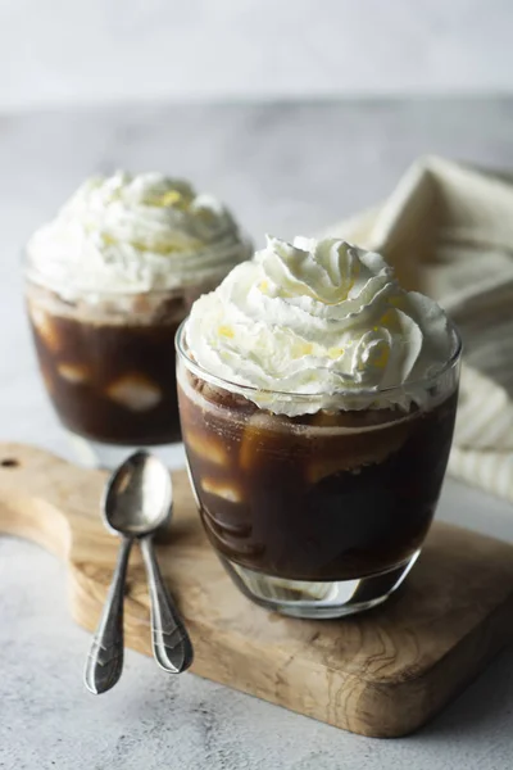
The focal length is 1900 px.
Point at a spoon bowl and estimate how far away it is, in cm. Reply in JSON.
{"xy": [139, 496], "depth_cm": 66.7}
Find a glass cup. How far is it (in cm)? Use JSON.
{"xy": [316, 487], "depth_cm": 56.6}
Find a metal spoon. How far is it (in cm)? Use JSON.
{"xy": [136, 521], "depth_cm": 65.3}
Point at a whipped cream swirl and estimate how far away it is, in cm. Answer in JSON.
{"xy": [319, 330], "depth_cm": 56.1}
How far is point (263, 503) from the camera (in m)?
0.58
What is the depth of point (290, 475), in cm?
56.6
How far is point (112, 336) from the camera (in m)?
0.70
